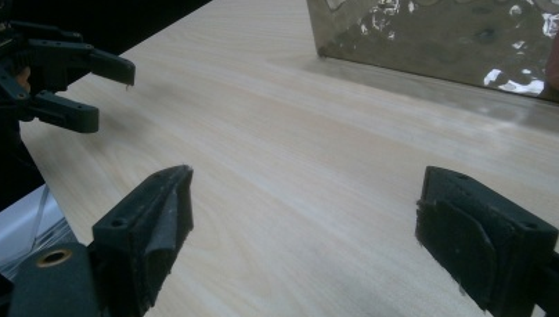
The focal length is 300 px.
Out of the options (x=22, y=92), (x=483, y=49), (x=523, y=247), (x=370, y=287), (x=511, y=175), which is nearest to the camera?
(x=523, y=247)

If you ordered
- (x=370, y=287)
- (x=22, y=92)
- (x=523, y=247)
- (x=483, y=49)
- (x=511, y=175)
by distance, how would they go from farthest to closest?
(x=22, y=92) → (x=483, y=49) → (x=511, y=175) → (x=370, y=287) → (x=523, y=247)

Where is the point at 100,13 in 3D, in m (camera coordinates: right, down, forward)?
(-0.479, -0.388, 0.794)

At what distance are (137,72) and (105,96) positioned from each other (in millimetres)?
54

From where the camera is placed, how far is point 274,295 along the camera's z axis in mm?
152

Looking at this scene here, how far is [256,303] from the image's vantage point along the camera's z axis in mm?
152

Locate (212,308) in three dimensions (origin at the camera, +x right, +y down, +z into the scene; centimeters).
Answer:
(-3.5, 7.8, 15.6)

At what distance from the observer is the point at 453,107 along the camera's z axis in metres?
0.212

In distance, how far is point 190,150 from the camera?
0.838ft

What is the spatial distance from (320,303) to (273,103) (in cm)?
17.8

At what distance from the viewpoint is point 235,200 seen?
204 millimetres

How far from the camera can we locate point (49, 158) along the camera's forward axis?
307 mm

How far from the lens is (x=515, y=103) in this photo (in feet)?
0.657

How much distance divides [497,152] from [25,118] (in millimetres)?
319

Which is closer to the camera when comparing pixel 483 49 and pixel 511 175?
pixel 511 175

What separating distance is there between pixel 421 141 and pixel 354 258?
0.305 feet

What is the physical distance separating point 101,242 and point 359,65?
0.864ft

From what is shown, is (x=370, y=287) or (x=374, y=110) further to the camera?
(x=374, y=110)

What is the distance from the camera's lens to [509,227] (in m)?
0.064

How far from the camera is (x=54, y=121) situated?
226 millimetres

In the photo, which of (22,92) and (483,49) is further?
(22,92)

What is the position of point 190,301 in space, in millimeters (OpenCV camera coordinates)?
(-48, 77, 161)

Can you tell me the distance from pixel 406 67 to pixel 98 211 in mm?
269
